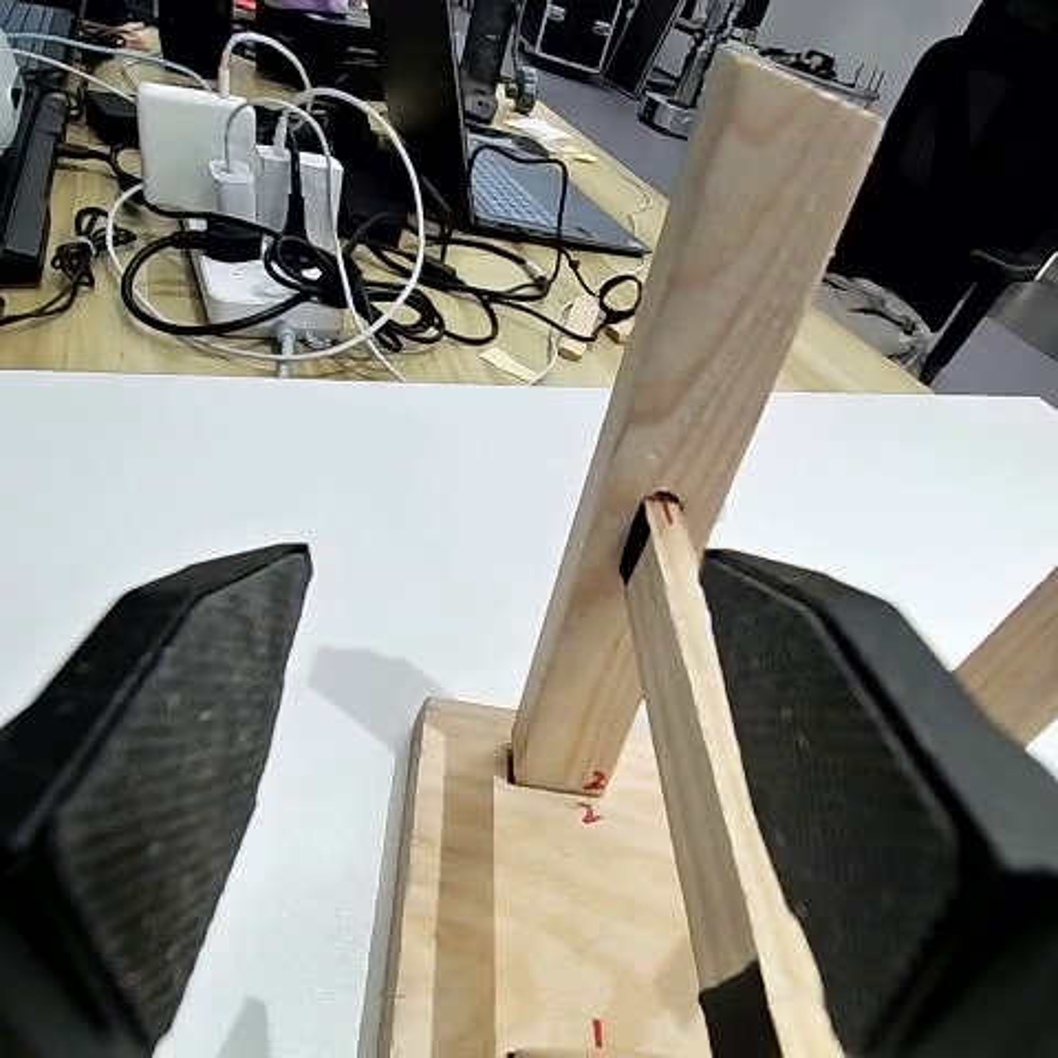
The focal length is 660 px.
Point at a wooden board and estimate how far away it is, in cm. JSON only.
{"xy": [779, 153], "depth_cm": 12.4}
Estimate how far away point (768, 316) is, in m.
0.142
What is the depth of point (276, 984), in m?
0.202
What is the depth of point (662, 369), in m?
0.152
